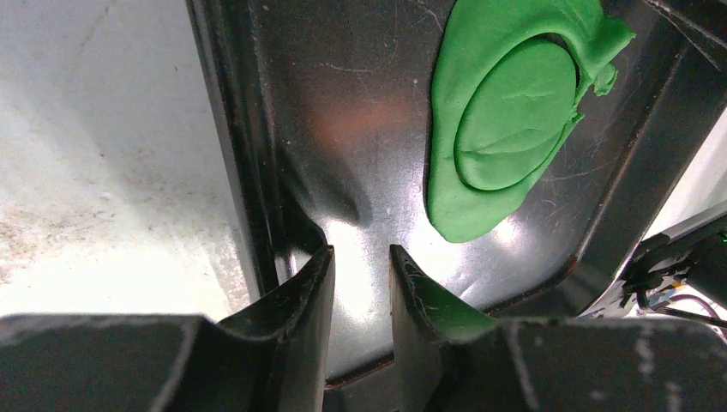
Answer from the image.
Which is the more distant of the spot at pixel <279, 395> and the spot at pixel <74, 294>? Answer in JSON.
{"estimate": "spot at pixel <74, 294>"}
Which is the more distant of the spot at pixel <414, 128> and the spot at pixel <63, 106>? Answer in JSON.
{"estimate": "spot at pixel <414, 128>"}
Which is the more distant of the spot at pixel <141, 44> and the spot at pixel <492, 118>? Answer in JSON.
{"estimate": "spot at pixel <492, 118>"}
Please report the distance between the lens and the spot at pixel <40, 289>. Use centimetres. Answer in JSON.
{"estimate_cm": 10.9}
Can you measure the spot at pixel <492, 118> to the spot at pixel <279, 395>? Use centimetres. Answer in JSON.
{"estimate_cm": 12.4}
